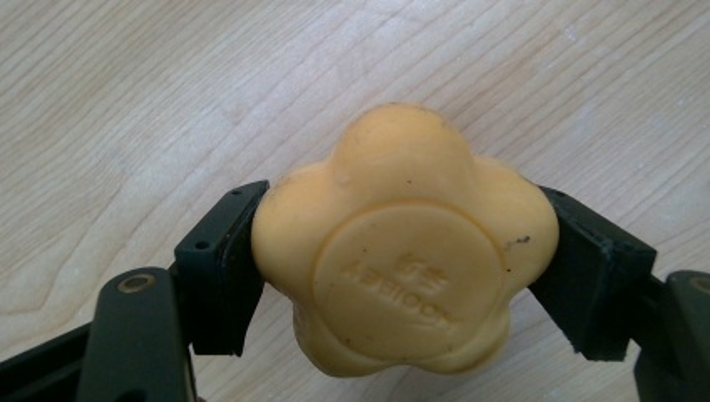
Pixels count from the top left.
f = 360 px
**Question:** Give the pixel coordinates of a flower-shaped yellow soap.
**Answer:** (406,243)

**Question:** Estimate depth: point (102,268). Use cm.
**Answer:** It's 13.6 centimetres away.

**Question:** Say the depth of point (84,51). Use cm.
**Answer:** Its depth is about 12.2 centimetres.

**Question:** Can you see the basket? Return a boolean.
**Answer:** false

